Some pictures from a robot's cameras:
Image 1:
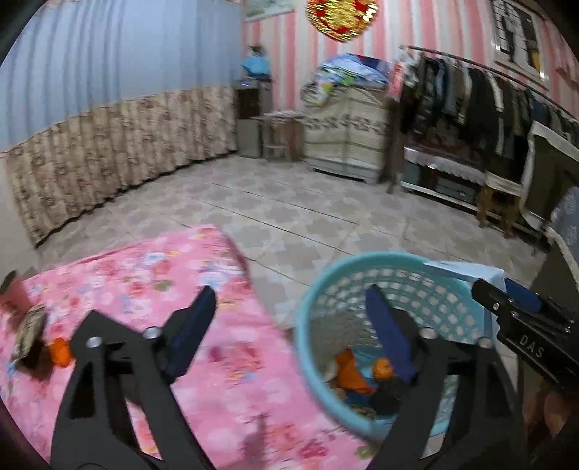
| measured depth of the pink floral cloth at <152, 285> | 265 millimeters |
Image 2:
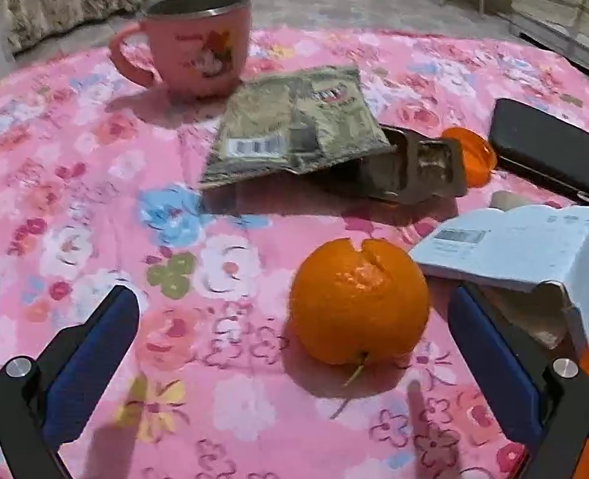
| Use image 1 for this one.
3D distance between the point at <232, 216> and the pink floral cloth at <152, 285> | 1180 millimeters |
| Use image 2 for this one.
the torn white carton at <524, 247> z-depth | 135 millimeters |
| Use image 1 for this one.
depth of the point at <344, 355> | 332 millimeters |
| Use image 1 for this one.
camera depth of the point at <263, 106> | 2408 millimeters |
